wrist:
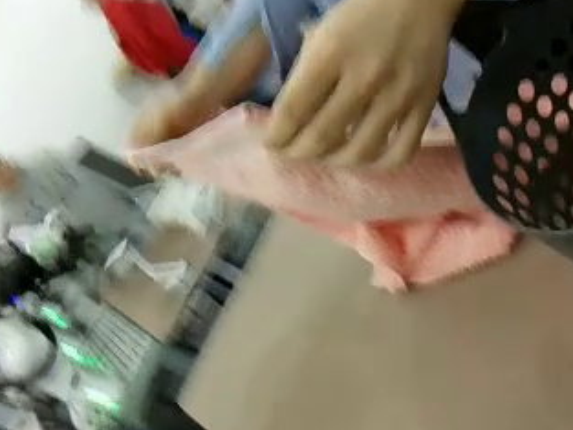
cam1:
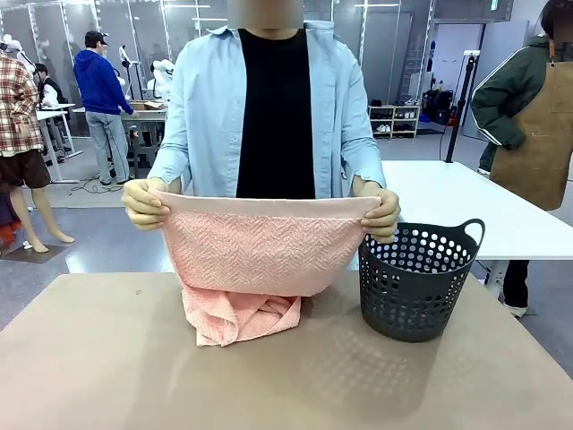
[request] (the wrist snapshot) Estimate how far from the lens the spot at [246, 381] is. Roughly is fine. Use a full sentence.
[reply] From where the picture was taken, the spot at [246, 381] is about 101 centimetres away.
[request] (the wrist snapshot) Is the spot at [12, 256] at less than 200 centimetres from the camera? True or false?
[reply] true
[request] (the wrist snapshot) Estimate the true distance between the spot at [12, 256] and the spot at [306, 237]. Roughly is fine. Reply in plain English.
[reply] Straight-line distance, the spot at [12, 256] to the spot at [306, 237]: 51 centimetres.
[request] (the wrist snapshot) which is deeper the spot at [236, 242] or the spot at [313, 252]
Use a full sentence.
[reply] Given the spot at [236, 242] and the spot at [313, 252], the farther one from the lens is the spot at [236, 242].
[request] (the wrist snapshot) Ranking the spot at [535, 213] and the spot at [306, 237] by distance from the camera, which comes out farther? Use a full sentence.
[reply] From the camera's viewpoint, the farther of the spot at [535, 213] and the spot at [306, 237] is the spot at [306, 237].
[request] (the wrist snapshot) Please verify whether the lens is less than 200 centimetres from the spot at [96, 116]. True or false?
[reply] false
